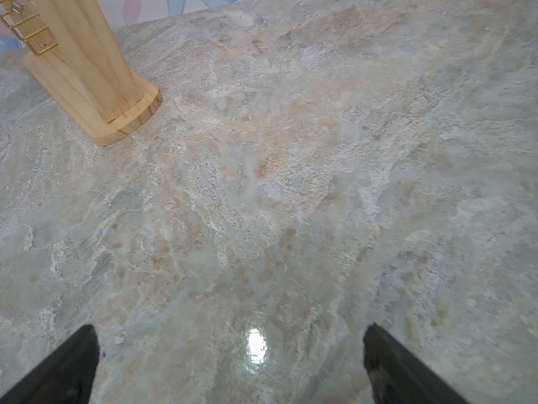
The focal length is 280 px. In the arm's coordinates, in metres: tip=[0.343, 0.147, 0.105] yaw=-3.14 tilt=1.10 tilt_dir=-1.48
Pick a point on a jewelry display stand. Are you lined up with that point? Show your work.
Jewelry display stand: at (70, 8)
Going straight down, the gripper lands at: (262, 367)
Offset right in the picture ≈ -0.135 m
Offset up in the picture ≈ 0.221 m
Picture right, in the arm's axes = (cos(yaw), sin(yaw)) = (cos(-3.14), sin(-3.14)) = (-1.000, -0.002)
Picture up, in the arm's axes = (-sin(yaw), cos(yaw)) = (0.002, -1.000)
Move = offset right × picture right + offset up × picture up = -0.135 × (-1.000, -0.002) + 0.221 × (0.002, -1.000) = (0.135, -0.221) m
Goal = tip + move = (0.343, 0.147) + (0.135, -0.221) = (0.478, -0.074) m
Length of the move = √(0.135² + (-0.221)²) = 0.259 m
Lined up (within 0.02 m)? 0.259 ≥ 0.02, so no
